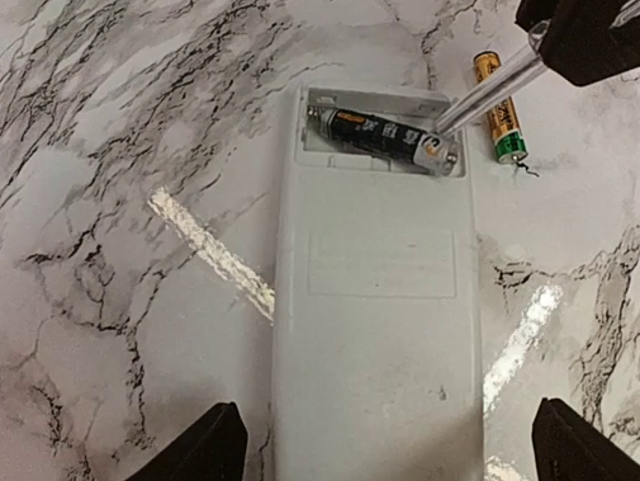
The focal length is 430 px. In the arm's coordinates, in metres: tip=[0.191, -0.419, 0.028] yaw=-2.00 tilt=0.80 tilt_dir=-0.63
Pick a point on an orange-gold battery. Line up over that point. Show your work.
Orange-gold battery: pixel (505, 126)
Going straight down, the gripper lands at: (388, 428)
Offset right in the picture ≈ 0.044 m
Offset up in the picture ≈ 0.091 m
Picture right, in the arm's axes = (cos(yaw), sin(yaw)) = (cos(-2.00), sin(-2.00)) = (-0.416, -0.909)
Picture up, in the arm's axes = (-sin(yaw), cos(yaw)) = (0.909, -0.416)
Move = offset right × picture right + offset up × picture up = 0.044 × (-0.416, -0.909) + 0.091 × (0.909, -0.416) = (0.064, -0.078) m
Target = tip + move = (0.191, -0.419) + (0.064, -0.078) = (0.255, -0.497) m
Distance to move = √(0.064² + (-0.078)²) = 0.101 m
Lined up already (within 0.02 m)? 0.101 ≥ 0.02, so no
